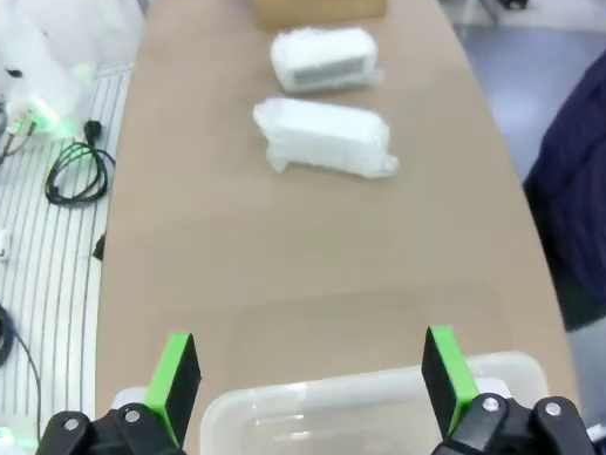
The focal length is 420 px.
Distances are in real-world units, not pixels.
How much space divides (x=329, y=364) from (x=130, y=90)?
57.1 cm

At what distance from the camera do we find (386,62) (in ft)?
2.224

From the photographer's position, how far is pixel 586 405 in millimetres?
1199

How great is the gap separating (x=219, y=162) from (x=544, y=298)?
48.5cm

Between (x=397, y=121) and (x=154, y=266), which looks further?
(x=397, y=121)

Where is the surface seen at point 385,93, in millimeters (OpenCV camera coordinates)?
(130, -212, 647)

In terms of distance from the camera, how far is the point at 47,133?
836mm

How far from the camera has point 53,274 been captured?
699 mm

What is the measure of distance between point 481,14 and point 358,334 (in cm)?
226.2

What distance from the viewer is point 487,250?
51.9 centimetres

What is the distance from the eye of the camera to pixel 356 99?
645mm

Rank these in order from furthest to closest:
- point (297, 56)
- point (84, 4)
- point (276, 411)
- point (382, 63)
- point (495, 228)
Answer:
1. point (84, 4)
2. point (382, 63)
3. point (297, 56)
4. point (495, 228)
5. point (276, 411)

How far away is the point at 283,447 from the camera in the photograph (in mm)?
440

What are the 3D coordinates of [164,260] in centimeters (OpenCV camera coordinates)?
(-18.4, 4.5, 54.7)

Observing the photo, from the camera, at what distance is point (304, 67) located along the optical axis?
1.928ft

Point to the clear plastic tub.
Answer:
(351,422)

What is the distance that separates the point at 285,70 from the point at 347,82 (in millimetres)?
114

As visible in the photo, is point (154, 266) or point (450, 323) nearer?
point (450, 323)
